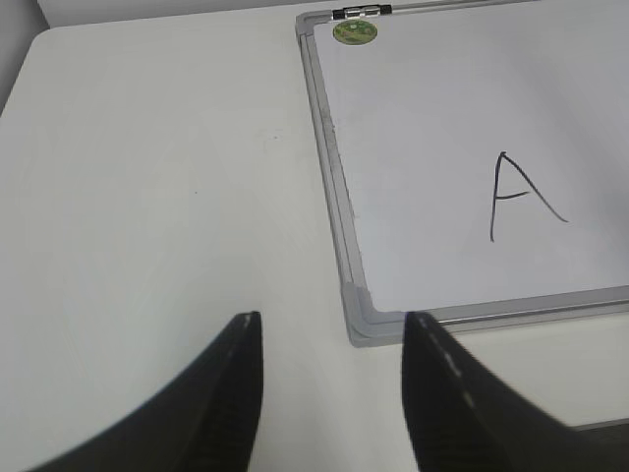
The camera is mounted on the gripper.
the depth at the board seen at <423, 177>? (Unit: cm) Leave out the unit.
45.4
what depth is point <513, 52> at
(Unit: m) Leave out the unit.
0.570
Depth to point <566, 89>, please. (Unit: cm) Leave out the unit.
52.4
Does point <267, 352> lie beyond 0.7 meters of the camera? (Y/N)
N
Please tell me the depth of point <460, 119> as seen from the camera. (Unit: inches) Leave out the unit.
19.7
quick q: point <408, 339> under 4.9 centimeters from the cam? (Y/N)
N
